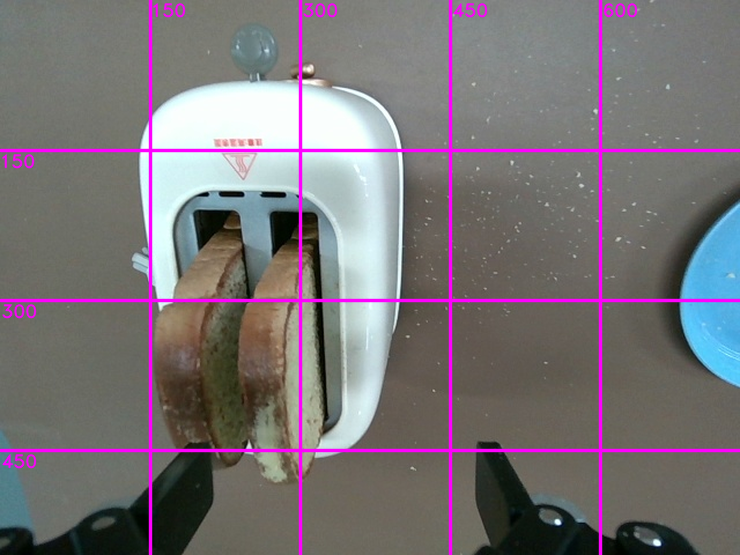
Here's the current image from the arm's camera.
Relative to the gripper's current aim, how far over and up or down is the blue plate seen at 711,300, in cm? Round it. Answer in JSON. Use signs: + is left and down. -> {"left_cm": -29, "down_cm": -3}
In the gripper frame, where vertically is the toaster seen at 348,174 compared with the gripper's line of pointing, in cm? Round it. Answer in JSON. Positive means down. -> {"down_cm": -11}
